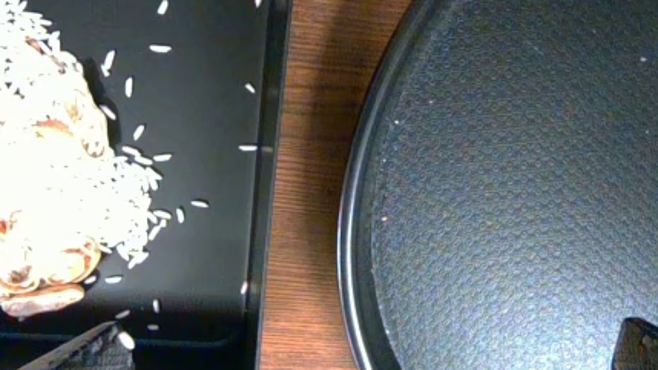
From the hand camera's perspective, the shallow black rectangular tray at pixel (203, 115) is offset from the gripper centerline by 0.6 centimetres up.
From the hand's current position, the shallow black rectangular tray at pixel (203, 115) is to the left.
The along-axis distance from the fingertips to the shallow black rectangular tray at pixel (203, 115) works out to 11.6 centimetres.
